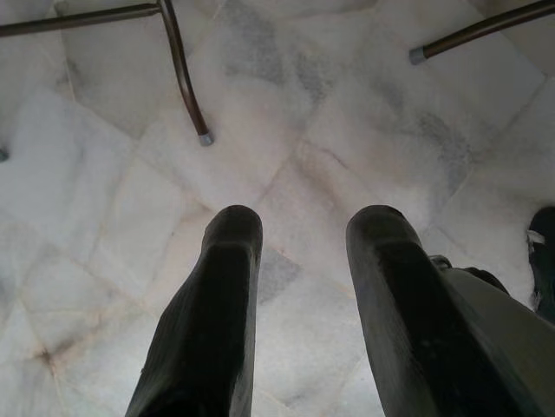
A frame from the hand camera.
The range from the camera to pixel 406,16 is 618 mm.
By my estimate, the floor located at 346,112 is 636 mm from the camera.
From the camera's viewpoint, the closer of pixel 452,248 and pixel 146,248 is pixel 452,248.
The picture puts pixel 276,165 at a depth of 657 mm.
Pixel 521,234 has a depth from the camera of 595 mm.
A string stretched from the floor located at 346,112 to pixel 146,248 would measure 464 mm.
The segment joining pixel 412,160 and pixel 406,16 has a length of 249 mm.
The range from the camera to pixel 412,160 is 616 mm.
